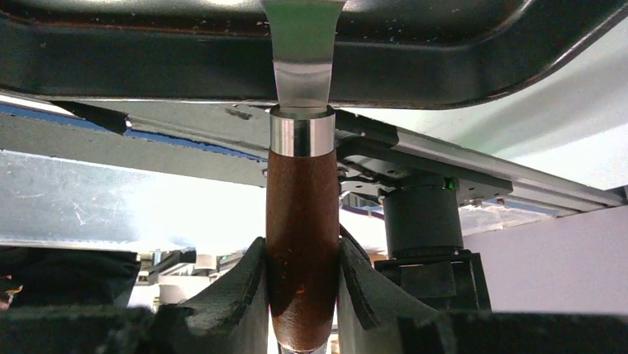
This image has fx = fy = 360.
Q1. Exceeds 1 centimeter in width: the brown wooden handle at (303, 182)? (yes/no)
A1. Yes

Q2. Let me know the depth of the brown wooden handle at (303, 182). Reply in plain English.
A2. The brown wooden handle at (303, 182) sits 11.1 centimeters from the camera.

